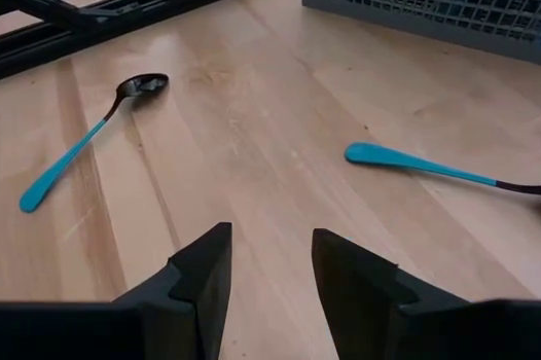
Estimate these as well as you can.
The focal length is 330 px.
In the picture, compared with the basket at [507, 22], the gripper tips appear lower.
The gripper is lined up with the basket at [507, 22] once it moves 23.6cm right and 8.3cm up.
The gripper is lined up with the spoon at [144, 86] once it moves 11.7cm left and 2.1cm up.
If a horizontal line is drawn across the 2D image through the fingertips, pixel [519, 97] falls above it.
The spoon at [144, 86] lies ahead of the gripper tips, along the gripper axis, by 26.9cm.
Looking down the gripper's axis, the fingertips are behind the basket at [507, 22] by 24.6cm.
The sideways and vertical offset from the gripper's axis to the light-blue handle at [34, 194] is 19.9cm left and 6.3cm down.
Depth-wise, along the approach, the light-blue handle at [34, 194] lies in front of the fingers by 17.6cm.
